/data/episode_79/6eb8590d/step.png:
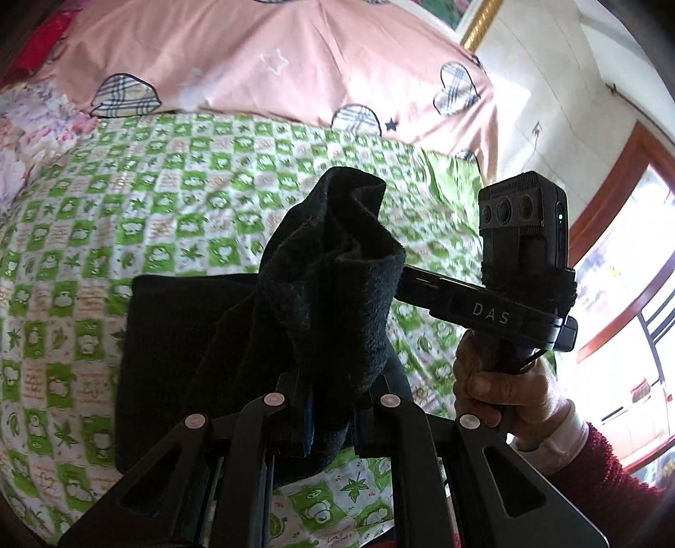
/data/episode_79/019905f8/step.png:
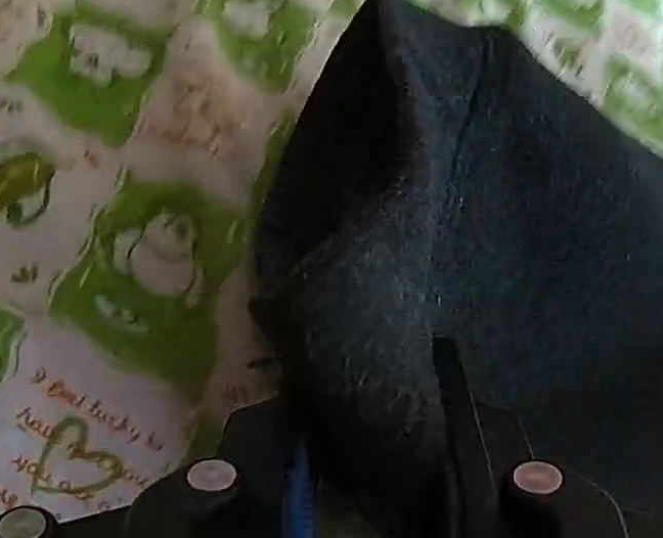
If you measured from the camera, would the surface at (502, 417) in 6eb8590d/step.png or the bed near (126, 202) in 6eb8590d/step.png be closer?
surface at (502, 417) in 6eb8590d/step.png
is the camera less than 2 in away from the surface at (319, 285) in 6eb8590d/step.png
no
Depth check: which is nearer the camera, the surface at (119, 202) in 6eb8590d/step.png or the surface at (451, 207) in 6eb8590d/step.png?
surface at (119, 202) in 6eb8590d/step.png
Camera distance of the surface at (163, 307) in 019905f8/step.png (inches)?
5.4
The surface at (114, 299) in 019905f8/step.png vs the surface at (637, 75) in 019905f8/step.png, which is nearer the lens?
surface at (114, 299) in 019905f8/step.png
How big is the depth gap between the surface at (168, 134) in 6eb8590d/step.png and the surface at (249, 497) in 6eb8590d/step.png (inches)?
11.9
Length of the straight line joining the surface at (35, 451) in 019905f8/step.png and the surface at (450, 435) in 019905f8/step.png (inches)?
3.2
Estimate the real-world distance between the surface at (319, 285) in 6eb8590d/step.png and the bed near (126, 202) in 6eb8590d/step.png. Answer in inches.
13.0
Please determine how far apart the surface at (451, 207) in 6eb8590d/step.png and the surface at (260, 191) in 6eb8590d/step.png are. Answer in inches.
19.1
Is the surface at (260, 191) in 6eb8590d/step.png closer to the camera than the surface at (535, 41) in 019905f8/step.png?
no
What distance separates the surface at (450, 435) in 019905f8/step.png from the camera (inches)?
3.6
